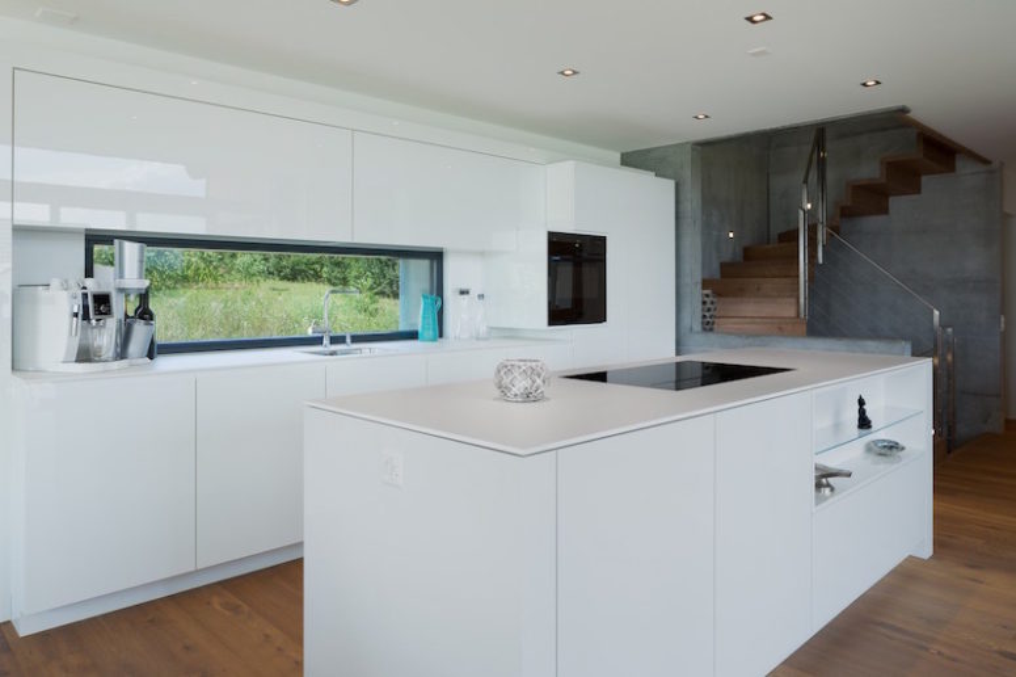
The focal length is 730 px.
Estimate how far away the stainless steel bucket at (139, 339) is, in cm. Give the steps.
Opposite edges: (138, 318), (138, 359)
True size ≈ 17.2 cm
Size in the image = 359 - 318 = 41 px
Distance = focal length · true size / size in the image = 730 · 17.2 / 41 = 306.2 cm
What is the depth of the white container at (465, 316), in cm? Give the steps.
Opposite edges: (463, 287), (463, 339)
True size ≈ 33.8 cm
Size in the image = 339 - 287 = 52 px
Distance = focal length · true size / size in the image = 730 · 33.8 / 52 = 474.5 cm
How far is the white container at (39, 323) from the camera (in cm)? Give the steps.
Opposite edges: (43, 284), (43, 371)
True size ≈ 32.4 cm
Size in the image = 371 - 284 = 87 px
Distance = focal length · true size / size in the image = 730 · 32.4 / 87 = 271.9 cm
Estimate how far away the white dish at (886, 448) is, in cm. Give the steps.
Opposite edges: (865, 447), (905, 447)
True size ≈ 17.7 cm
Size in the image = 905 - 865 = 40 px
Distance = focal length · true size / size in the image = 730 · 17.7 / 40 = 323.0 cm
